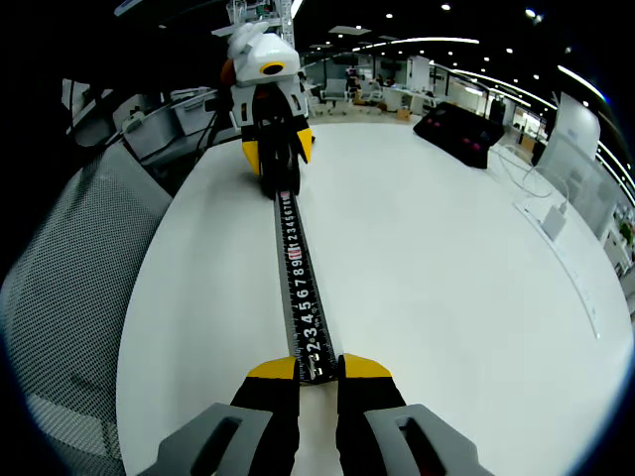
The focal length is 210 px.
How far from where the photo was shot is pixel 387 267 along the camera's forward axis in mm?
172

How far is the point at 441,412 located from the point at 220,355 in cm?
15.6

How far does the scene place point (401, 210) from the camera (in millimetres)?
223

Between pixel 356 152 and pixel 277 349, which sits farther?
pixel 356 152

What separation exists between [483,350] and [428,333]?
5.4 cm

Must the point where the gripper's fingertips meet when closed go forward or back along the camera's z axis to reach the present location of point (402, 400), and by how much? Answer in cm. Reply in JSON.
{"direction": "back", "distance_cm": 6.5}

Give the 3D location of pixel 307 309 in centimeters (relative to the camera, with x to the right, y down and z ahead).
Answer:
(-0.8, 3.8, 13.9)

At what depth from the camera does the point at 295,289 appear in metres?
0.151

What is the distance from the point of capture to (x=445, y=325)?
132 mm

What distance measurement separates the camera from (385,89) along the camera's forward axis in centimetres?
313.9

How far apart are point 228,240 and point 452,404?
243 millimetres

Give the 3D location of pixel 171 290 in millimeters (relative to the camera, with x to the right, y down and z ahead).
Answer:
(-142, 35, 163)

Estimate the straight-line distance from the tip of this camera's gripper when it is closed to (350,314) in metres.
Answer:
0.032

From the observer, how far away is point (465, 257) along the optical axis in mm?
174

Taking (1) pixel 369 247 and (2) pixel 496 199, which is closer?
(1) pixel 369 247

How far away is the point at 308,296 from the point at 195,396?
113mm

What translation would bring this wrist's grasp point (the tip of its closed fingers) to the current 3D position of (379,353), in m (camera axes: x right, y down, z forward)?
(0.036, 0.005, -0.001)

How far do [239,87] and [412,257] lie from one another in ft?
0.906

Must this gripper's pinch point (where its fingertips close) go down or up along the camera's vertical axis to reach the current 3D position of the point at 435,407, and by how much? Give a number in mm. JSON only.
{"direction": "down", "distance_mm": 38}

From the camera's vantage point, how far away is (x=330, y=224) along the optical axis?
0.691 feet

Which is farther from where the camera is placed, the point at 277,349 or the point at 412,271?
the point at 412,271

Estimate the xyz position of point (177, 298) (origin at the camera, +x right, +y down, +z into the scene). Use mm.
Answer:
(-129, 41, 156)

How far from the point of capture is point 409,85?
332.4cm

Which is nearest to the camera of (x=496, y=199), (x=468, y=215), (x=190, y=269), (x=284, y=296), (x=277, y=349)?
(x=277, y=349)

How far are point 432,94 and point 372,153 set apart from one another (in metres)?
4.610

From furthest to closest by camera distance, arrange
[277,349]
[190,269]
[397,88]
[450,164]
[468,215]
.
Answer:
[397,88] → [450,164] → [468,215] → [190,269] → [277,349]

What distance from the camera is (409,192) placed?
0.249m
